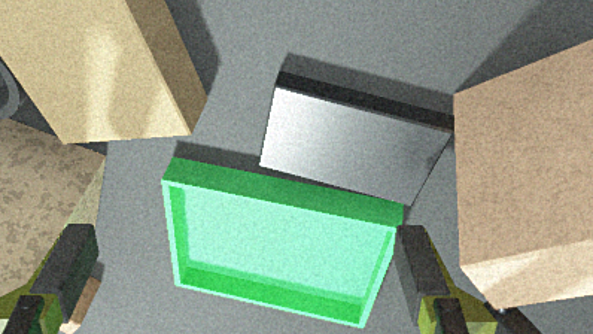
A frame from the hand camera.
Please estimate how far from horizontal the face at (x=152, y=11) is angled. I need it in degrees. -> 90°
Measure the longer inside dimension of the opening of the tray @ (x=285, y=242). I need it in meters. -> 0.090 m
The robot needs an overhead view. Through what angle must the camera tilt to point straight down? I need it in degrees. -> 47°
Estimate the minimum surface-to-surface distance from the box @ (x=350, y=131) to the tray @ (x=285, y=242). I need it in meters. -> 0.009 m
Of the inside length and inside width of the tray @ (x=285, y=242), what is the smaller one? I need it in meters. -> 0.076 m
